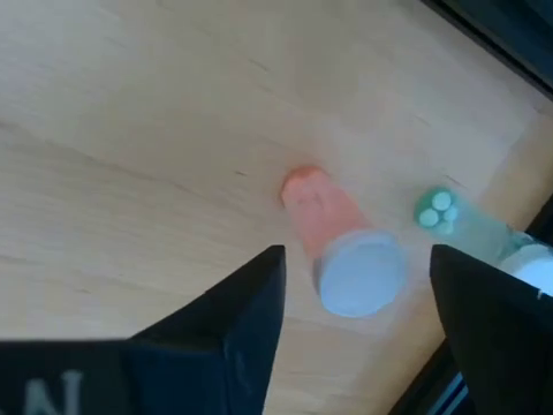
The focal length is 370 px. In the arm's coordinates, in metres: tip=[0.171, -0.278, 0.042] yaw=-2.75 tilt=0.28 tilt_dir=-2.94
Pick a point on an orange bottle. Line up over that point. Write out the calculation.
Orange bottle: at (339, 235)
Spot straight below the gripper: (356, 266)
Error right in the image ≈ -0.006 m
Error up in the image ≈ 0.011 m
Image right, in the arm's axes = (cos(yaw), sin(yaw)) = (cos(-2.75), sin(-2.75)) = (-0.924, -0.382)
Image up, in the arm's axes = (-sin(yaw), cos(yaw)) = (0.382, -0.924)
Move = error right × image right + error up × image up = -0.006 × (-0.924, -0.382) + 0.011 × (0.382, -0.924) = (0.010, -0.008) m
Goal = tip + move = (0.171, -0.278) + (0.010, -0.008) = (0.181, -0.286) m
Length of the move = √(0.010² + (-0.008)²) = 0.013 m
Lined up before the move (within 0.02 m)? 0.013 < 0.02, so yes
